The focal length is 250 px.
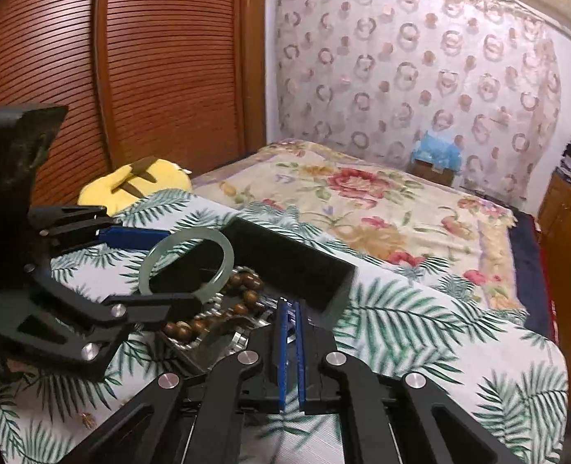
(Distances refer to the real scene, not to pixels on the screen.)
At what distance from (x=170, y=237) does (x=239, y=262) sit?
3.67 inches

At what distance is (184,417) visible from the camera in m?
0.057

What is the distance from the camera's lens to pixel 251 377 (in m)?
0.072

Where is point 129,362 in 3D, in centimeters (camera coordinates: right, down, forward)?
(-14.0, 11.3, 17.2)

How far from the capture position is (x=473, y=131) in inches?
52.99

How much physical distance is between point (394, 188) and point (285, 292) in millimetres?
965

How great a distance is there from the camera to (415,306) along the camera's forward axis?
0.700 feet

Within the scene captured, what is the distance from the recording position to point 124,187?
61.5 centimetres

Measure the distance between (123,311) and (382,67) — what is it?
6.656 feet

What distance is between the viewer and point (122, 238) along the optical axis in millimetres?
160

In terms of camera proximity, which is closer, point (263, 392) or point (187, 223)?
point (263, 392)

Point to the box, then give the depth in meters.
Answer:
(292,259), 0.217 meters

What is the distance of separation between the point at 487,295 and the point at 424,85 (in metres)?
1.566

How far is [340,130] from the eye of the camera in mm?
1943

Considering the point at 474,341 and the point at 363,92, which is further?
the point at 363,92

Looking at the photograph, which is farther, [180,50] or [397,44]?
[397,44]

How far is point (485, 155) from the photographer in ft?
4.442

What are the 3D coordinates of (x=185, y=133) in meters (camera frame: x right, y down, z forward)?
(-0.438, -0.433, 0.990)
